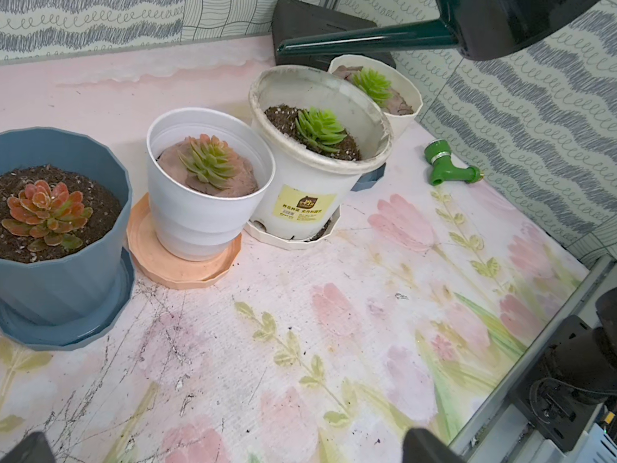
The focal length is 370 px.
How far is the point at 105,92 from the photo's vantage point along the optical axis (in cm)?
51.9

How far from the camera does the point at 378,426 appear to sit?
38.6 centimetres

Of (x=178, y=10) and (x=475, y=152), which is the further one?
(x=475, y=152)

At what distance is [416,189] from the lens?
66.4 cm

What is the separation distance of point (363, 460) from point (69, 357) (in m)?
0.29

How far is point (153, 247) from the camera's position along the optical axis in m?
0.38

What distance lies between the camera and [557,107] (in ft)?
2.40

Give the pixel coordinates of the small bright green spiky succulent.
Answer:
(372, 86)

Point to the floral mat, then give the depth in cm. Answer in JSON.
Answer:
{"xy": [277, 350], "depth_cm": 38.7}

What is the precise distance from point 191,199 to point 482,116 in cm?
68.2

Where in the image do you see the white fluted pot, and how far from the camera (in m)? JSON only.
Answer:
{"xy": [408, 96], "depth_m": 0.582}

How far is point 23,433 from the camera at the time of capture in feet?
0.81

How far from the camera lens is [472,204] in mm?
698

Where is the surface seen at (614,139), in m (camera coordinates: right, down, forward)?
(0.463, -0.134, 0.699)

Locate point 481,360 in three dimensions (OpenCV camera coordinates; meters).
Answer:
(0.200, 0.146, 0.493)

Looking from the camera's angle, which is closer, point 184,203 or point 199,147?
point 184,203

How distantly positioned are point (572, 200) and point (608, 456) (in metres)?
0.42

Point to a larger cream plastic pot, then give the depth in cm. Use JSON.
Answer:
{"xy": [321, 191], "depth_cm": 41.2}

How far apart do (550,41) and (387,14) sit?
313 millimetres

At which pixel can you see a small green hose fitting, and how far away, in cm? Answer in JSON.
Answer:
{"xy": [449, 165], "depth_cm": 70.0}

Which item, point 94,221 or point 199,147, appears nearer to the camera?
point 94,221

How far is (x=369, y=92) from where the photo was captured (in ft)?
1.76
